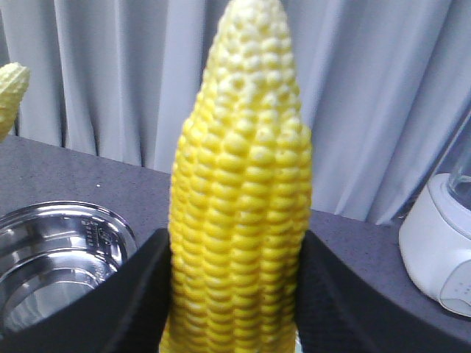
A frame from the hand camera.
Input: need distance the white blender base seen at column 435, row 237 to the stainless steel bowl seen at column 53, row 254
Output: roughly 60.9 cm
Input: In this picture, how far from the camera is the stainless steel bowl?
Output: roughly 56.0 cm
